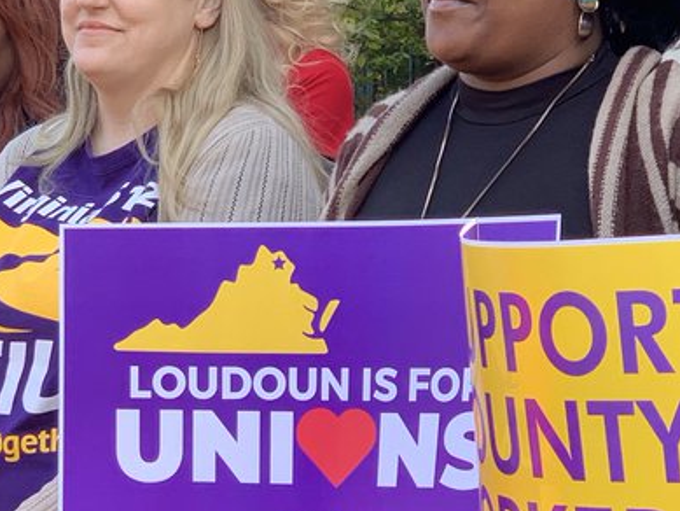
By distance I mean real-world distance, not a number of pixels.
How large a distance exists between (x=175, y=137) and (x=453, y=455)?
3.26 ft

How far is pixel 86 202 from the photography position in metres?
3.58

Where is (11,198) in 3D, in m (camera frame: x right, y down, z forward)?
(-0.58, -0.10, 3.66)

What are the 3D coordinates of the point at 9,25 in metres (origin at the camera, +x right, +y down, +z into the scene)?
(-0.74, -0.51, 4.60)

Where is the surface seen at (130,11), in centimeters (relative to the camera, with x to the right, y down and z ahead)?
(-36, -42, 358)

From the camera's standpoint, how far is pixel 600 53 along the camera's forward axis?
123 inches

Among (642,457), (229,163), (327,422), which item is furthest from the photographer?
(229,163)

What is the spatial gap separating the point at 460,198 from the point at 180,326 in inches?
17.8

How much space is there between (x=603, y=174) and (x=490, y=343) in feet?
2.35

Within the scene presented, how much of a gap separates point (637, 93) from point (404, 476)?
647mm

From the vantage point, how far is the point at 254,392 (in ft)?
9.49

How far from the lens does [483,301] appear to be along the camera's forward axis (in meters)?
2.25

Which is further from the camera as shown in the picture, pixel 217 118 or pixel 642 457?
pixel 217 118

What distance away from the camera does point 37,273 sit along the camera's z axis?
347 cm

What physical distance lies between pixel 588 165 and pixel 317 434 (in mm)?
535

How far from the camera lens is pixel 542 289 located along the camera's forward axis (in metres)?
2.15

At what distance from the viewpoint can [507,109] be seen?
3113 mm

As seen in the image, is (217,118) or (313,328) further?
(217,118)

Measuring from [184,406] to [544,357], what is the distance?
881 millimetres

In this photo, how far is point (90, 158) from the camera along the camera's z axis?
370cm

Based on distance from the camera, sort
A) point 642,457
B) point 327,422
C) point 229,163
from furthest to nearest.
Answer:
1. point 229,163
2. point 327,422
3. point 642,457

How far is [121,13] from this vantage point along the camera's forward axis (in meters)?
3.59
